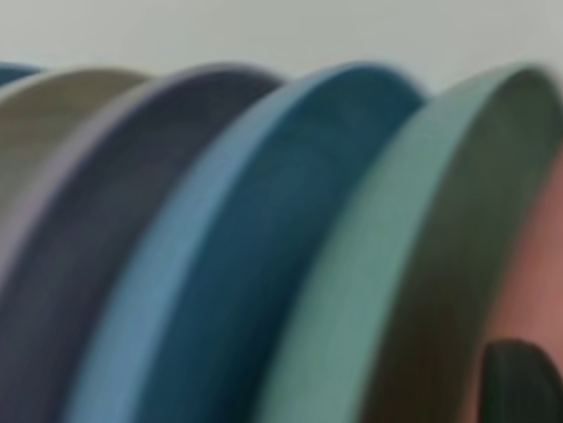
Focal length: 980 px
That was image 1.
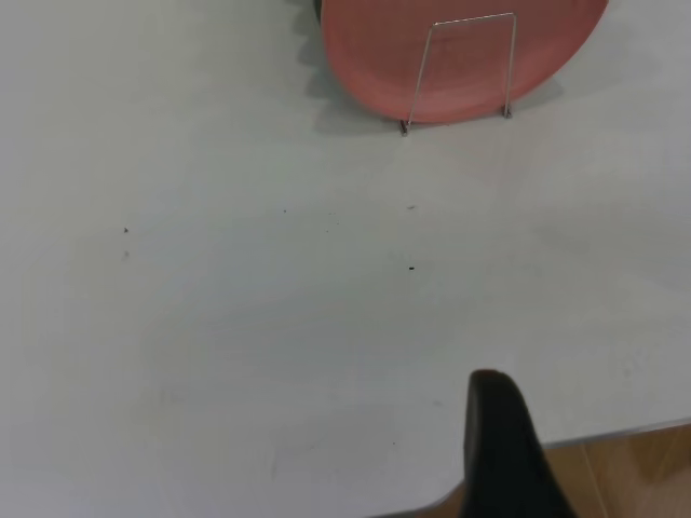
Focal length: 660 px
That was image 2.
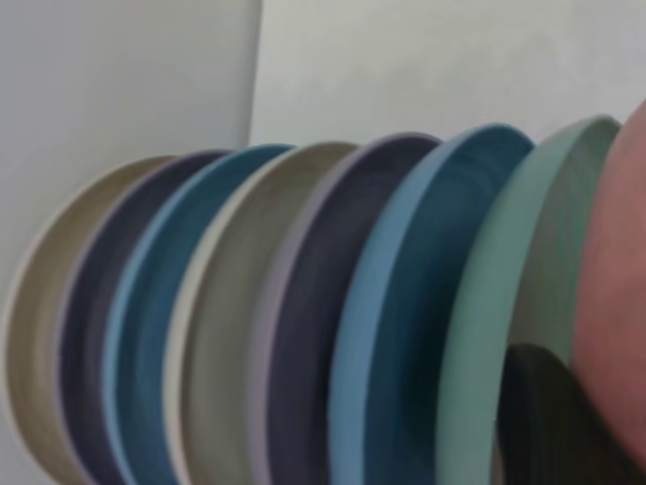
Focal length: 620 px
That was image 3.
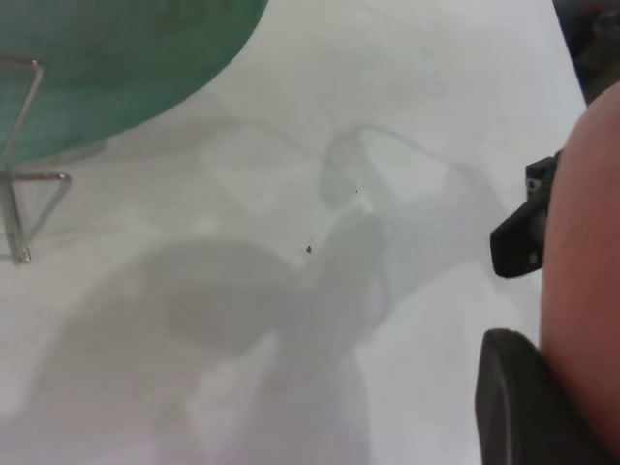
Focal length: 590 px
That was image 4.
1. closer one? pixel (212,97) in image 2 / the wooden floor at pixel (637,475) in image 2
The wooden floor at pixel (637,475) in image 2
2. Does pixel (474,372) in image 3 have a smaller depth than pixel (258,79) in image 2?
Yes
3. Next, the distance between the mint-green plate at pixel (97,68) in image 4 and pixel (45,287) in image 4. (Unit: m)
0.10 m
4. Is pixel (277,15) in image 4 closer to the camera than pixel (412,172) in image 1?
No
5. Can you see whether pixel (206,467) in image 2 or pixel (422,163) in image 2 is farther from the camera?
Pixel (422,163) in image 2
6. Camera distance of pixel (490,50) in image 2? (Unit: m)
0.48 m
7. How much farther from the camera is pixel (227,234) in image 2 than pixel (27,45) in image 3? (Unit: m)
0.09 m
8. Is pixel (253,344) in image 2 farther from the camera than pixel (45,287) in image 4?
Yes
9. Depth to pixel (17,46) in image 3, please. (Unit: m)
0.40 m
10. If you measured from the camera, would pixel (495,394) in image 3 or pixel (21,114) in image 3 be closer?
Pixel (495,394) in image 3
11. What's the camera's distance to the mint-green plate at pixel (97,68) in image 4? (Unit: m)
0.24 m
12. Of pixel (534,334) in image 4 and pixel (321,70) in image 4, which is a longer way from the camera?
Pixel (534,334) in image 4
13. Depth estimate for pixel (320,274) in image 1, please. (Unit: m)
0.18 m
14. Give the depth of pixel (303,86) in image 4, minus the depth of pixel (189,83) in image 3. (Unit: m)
-0.07 m
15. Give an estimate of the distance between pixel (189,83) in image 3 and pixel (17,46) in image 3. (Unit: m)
0.12 m
